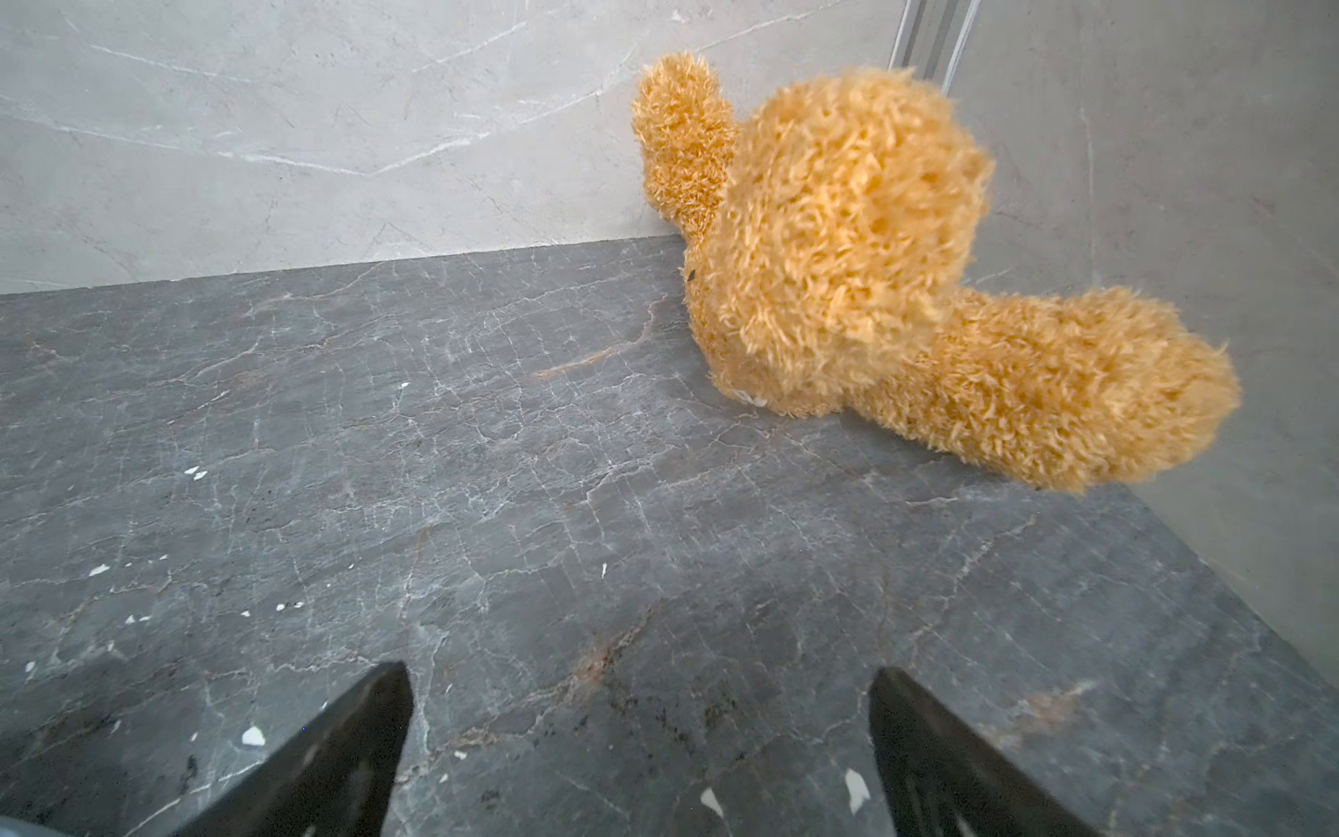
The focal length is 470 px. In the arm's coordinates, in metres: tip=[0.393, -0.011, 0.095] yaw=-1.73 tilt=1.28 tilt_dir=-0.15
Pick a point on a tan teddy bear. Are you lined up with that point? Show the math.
Tan teddy bear: at (855, 246)
Where the gripper would land if lowered vertically: (650, 788)
Offset right in the picture ~ 0.046 m
Offset up in the picture ~ 0.064 m
Picture right, in the arm's axes = (cos(yaw), sin(yaw)) = (cos(-1.73), sin(-1.73)) = (-0.159, -0.987)
Picture up, in the arm's axes = (-sin(yaw), cos(yaw)) = (0.987, -0.159)
Move = offset right * picture right + offset up * picture up = 0.046 * (-0.159, -0.987) + 0.064 * (0.987, -0.159) = (0.056, -0.056) m
Target = tip + move = (0.393, -0.011) + (0.056, -0.056) = (0.449, -0.067) m
Length of the move = sqrt(0.056**2 + (-0.056)**2) = 0.079 m
Lined up (within 0.02 m)? 0.079 >= 0.02, so no
